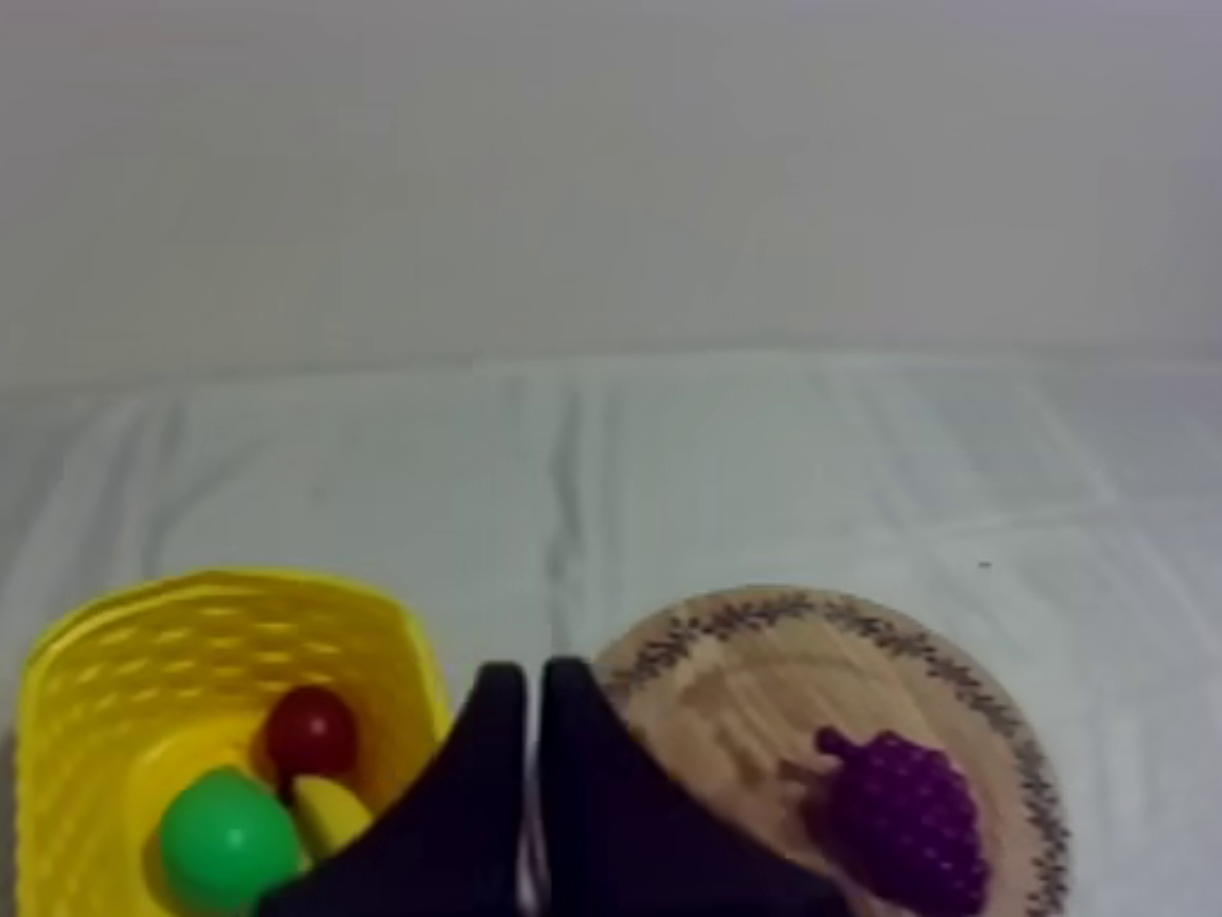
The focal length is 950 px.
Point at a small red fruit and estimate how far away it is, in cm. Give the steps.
Location: (310, 730)
Edges: (267, 740), (354, 725)
Span in pixels = sqrt((354 - 267)^2 + (740 - 725)^2) = 88 px
Actual span ≈ 4.6 cm
Depth = focal length * actual span / span in pixels = 950 * 4.6 / 88 = 49.7 cm
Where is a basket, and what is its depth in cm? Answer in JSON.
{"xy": [157, 676], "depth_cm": 45.0}
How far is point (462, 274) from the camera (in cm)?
69.7
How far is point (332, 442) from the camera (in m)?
0.682
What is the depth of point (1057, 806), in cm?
47.5
